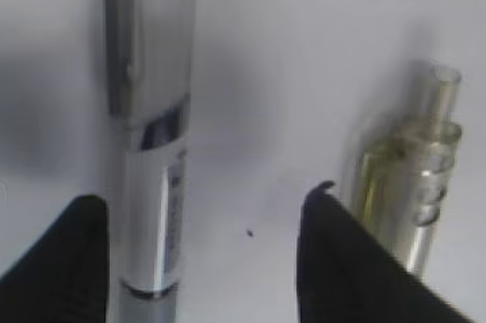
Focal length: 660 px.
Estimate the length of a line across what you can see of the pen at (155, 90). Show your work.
Actual size: about 1.4 cm
Edge pixels: (109, 88), (188, 92)
Size in pixels = sqrt((188 - 109)^2 + (92 - 88)^2) = 79 px
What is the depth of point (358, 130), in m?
0.130
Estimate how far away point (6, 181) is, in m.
0.127
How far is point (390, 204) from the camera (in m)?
0.129
